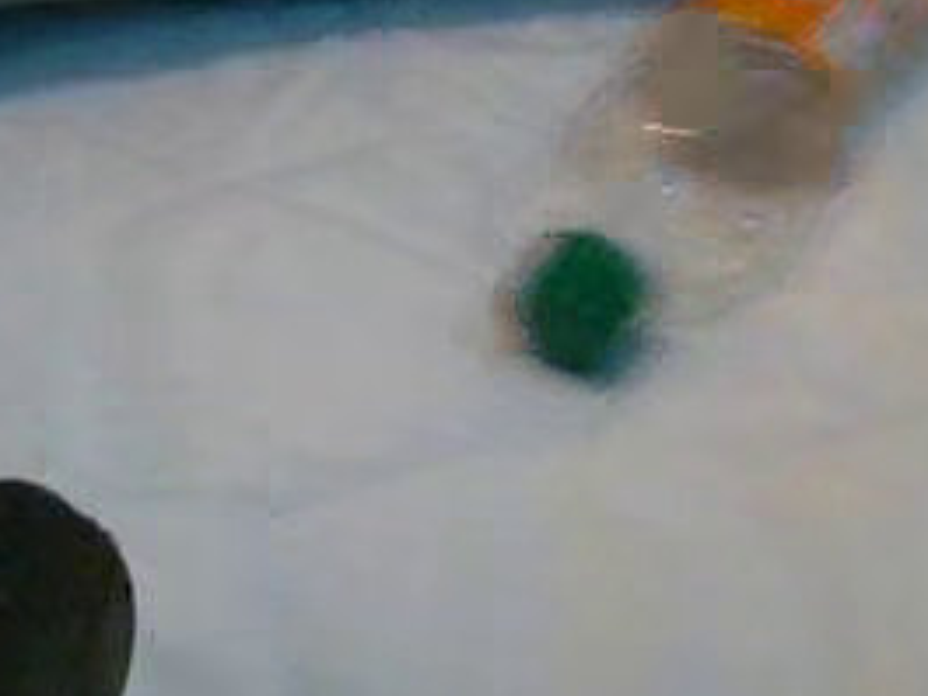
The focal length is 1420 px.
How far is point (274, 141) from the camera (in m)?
0.401
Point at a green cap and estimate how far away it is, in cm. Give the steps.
Pixel: (586, 295)
Opposite edges: (552, 369), (617, 241)
Size in the image = sqrt((617 - 552)^2 + (369 - 241)^2) = 144 px
Real size ≈ 3.2 cm
Depth = focal length * real size / size in the image = 1420 * 3.2 / 144 = 31.6 cm
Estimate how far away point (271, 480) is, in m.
0.320
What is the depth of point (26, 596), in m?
0.088
